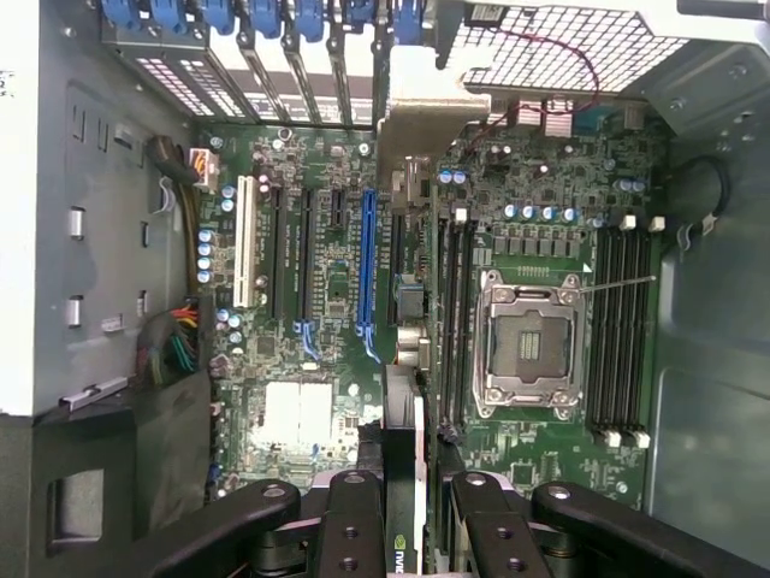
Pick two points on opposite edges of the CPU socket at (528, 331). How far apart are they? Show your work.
Real span ~ 8.4 cm
Endpoints: (524, 406), (531, 286)
Apparent span = sqrt((531 - 524)**2 + (406 - 286)**2) = 120 px
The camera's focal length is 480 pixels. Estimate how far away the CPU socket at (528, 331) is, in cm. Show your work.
Depth = focal length * real span / apparent span = 480 * 8.4 / 120 = 33.6 cm
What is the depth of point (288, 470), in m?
0.328
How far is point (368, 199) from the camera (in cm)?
32.0
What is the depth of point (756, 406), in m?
0.244
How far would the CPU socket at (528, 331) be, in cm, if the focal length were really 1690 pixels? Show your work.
Depth = focal length * real span / apparent span = 1690 * 8.4 / 120 = 118.3 cm
